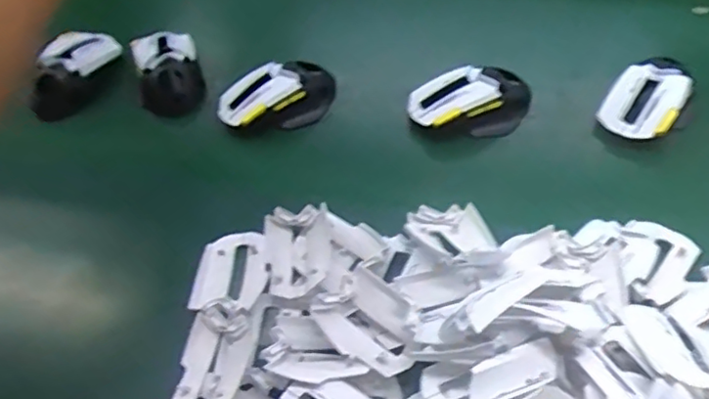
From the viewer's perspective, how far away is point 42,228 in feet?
2.02

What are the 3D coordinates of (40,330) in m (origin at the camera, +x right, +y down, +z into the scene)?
(-0.283, 0.118, 0.556)

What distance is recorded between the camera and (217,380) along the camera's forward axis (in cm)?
44.9

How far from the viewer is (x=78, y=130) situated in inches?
25.39

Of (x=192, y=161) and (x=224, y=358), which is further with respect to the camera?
(x=192, y=161)

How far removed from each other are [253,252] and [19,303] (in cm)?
22.3

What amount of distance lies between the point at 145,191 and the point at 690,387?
0.54 meters

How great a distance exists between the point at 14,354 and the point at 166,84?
290 mm

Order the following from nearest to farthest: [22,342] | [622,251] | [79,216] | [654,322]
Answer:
1. [654,322]
2. [622,251]
3. [22,342]
4. [79,216]

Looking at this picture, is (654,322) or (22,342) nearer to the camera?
(654,322)

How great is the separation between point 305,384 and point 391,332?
0.07 meters

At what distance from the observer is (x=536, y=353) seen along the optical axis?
40.1 centimetres

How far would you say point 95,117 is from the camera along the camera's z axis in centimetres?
64.1

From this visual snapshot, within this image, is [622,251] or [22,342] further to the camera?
[22,342]

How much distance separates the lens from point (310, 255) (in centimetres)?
50.5

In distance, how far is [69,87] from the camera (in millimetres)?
615

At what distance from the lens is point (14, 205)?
22.99 inches

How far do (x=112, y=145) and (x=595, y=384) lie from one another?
515 millimetres

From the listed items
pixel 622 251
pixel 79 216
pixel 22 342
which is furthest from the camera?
pixel 79 216

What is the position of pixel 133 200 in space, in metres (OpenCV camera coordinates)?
(-0.240, 0.002, 0.673)

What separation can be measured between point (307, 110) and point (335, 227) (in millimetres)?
149

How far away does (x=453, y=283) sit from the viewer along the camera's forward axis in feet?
1.55

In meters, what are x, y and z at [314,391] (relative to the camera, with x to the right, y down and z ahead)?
(-0.028, 0.134, 0.433)
